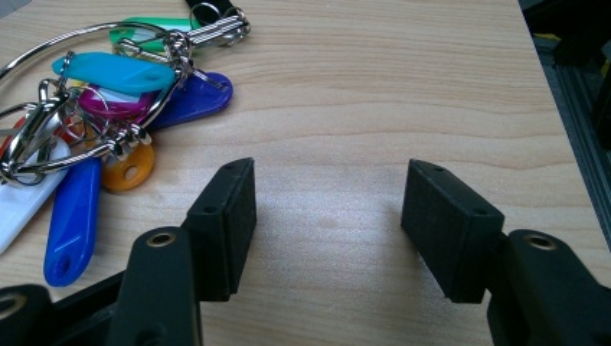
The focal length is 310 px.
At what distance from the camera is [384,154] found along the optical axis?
0.404 ft

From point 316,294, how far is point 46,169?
0.095 m

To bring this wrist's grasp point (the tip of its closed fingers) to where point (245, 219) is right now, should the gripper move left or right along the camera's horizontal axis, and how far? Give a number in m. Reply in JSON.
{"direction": "left", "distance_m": 0.025}

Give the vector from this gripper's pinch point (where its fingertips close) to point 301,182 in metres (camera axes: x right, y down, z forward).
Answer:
(-0.010, -0.005, 0.004)

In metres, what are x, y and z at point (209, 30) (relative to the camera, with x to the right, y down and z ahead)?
(-0.043, -0.064, 0.140)

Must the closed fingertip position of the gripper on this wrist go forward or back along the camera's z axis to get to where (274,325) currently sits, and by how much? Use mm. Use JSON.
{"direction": "back", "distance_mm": 19}

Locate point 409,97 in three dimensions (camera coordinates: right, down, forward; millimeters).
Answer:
(47, -34, 138)

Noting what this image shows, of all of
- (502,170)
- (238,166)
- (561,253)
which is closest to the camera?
(561,253)

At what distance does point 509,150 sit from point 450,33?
0.072 m

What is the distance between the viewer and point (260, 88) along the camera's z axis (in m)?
0.139

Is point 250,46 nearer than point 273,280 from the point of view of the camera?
No

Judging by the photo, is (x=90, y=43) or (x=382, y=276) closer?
(x=382, y=276)

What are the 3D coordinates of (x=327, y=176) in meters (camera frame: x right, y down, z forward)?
(0.009, 0.001, 0.118)

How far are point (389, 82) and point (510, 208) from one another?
7.1cm

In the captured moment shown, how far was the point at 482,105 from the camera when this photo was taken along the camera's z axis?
136 millimetres

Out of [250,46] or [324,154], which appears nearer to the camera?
[324,154]

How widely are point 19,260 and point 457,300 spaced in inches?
5.16

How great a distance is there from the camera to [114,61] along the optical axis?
11.6 centimetres

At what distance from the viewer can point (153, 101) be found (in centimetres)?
11.1

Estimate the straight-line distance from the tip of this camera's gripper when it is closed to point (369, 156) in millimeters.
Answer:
25

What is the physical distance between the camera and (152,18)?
15.8 centimetres

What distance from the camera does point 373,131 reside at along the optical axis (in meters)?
0.129

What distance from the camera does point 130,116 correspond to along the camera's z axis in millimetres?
107

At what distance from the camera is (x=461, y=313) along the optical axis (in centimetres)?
9.5

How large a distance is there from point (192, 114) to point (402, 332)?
10.8 cm

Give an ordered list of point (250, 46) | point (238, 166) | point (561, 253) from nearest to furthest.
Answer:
point (561, 253) < point (238, 166) < point (250, 46)

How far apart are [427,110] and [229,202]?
0.100m
